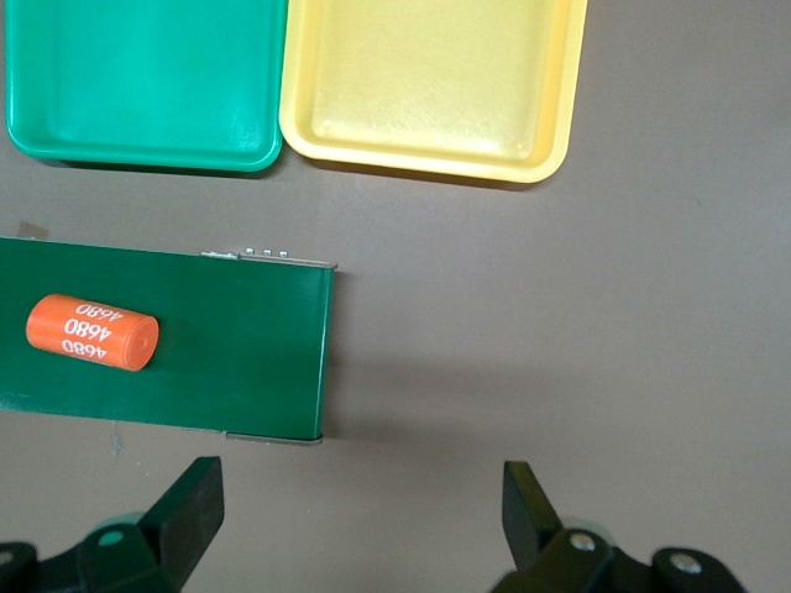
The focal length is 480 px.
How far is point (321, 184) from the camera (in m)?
0.464
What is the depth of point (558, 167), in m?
0.439
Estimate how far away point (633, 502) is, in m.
0.488
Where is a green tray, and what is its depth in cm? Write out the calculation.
Position in the image: (237, 365)
Opposite edges: (154, 423), (167, 254)
Apparent span = √((167 − 154)² + (423 − 254)²) = 169 px
Real span ≈ 14.6 cm
Distance from the camera = focal length × real span / apparent span = 480 × 14.6 / 169 = 41.5 cm
